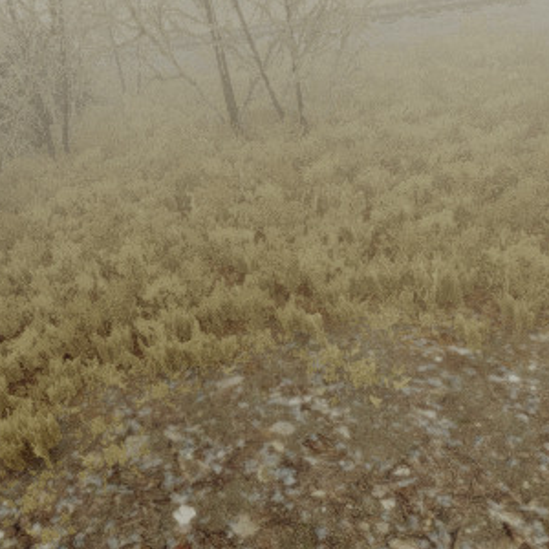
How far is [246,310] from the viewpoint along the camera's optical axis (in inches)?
257

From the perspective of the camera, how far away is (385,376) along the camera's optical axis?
19.0ft

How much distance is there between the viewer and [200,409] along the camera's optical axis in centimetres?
561

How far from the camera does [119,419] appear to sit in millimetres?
5576

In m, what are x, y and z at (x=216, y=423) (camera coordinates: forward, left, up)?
(5.45, 0.56, -1.28)

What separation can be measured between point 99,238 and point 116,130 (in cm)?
486

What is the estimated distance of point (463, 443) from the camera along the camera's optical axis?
16.8ft

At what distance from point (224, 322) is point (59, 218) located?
4.09m

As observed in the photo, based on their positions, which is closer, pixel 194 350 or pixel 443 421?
pixel 443 421

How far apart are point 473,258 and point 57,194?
258 inches

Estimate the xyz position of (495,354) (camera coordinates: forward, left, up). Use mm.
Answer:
(5909, -1859, -635)

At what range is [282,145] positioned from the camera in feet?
30.4

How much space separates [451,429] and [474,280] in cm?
197

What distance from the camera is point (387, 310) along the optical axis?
6.49 m

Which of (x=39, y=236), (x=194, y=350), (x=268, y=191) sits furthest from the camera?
(x=39, y=236)

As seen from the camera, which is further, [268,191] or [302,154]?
[302,154]

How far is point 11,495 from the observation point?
16.2 ft

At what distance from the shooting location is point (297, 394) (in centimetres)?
568

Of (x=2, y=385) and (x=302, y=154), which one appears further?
(x=302, y=154)

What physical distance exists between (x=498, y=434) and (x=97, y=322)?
12.3 feet

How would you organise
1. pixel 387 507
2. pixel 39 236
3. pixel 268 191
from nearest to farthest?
1. pixel 387 507
2. pixel 268 191
3. pixel 39 236

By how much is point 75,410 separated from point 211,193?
4010 mm

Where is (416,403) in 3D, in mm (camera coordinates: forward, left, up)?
(5483, -1099, -1016)
